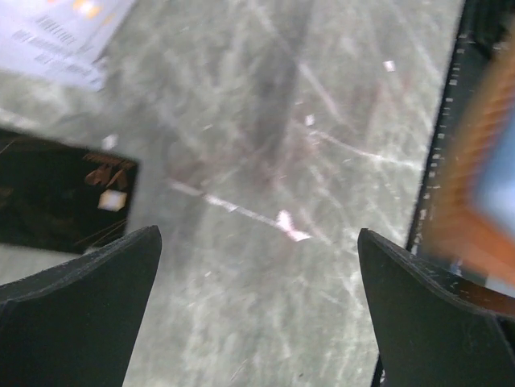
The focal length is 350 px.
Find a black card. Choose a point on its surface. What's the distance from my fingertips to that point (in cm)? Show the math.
Where the fingertips would meet: pixel (257, 236), depth ≈ 14.9 cm
Black card: pixel (30, 191), depth ≈ 17.9 cm
Forward = object depth - fingertip depth = 17.9 - 14.9 = 3.0 cm
Right of the fingertips ≈ -12.0 cm
Down from the fingertips ≈ -2.0 cm
Total distance = √(forward² + right² + down²) = √(3.0² + (-12.0)² + (-2.0)²) = 12.5 cm
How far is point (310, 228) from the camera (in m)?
0.265
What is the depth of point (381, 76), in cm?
30.6
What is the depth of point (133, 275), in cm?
12.3
